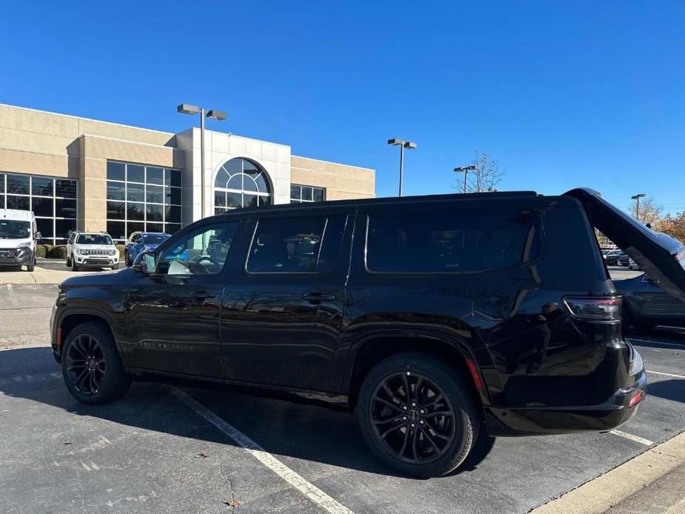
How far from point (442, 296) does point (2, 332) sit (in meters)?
8.29

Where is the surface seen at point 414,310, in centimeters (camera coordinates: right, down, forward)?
(49, 37, 339)

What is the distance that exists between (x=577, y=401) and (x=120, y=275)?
4014 mm

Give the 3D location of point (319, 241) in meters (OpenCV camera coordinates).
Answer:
(-0.18, -0.12, 3.92)

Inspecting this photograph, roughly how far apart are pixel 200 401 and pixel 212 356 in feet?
3.86

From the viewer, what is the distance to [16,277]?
18.1 metres

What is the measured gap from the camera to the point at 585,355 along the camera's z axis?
3.06 m

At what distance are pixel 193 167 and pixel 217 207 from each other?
10.1 ft

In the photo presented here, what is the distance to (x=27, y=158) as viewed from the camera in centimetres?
2812

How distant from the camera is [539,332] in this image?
312cm

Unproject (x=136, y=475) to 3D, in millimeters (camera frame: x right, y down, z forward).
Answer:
(-1421, 1510, 3441)

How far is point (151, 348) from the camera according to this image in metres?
4.46

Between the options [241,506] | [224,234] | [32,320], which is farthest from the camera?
[32,320]

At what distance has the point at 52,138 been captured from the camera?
96.0 ft

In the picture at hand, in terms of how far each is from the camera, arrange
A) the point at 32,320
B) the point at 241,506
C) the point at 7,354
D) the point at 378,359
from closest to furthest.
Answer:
the point at 241,506
the point at 378,359
the point at 7,354
the point at 32,320

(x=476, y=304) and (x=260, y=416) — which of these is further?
(x=260, y=416)

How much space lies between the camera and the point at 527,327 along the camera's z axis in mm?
3143

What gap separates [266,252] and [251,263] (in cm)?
15

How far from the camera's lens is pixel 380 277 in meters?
3.60

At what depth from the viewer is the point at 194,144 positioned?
3120 centimetres

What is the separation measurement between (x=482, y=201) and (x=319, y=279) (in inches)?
51.7

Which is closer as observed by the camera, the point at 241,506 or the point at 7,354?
the point at 241,506
